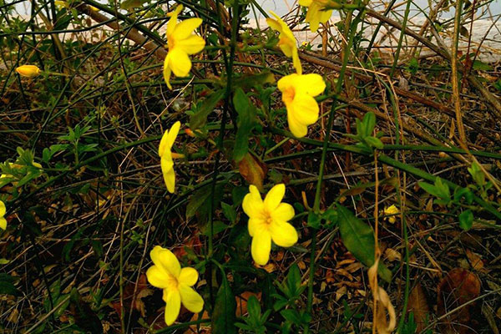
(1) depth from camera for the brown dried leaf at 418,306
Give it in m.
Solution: 0.503
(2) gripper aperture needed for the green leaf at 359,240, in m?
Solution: 0.016
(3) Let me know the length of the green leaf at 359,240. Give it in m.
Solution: 0.047
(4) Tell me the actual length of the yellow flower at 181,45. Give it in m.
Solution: 0.039
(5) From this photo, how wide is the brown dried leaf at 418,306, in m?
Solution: 0.015
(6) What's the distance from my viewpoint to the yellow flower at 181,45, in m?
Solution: 0.329
